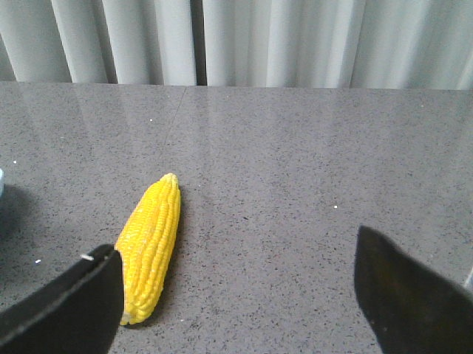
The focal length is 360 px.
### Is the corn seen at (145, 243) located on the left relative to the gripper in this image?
yes

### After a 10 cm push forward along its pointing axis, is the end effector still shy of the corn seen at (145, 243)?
yes

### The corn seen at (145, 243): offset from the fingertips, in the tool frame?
left 8.2 cm / down 10.1 cm / forward 17.6 cm

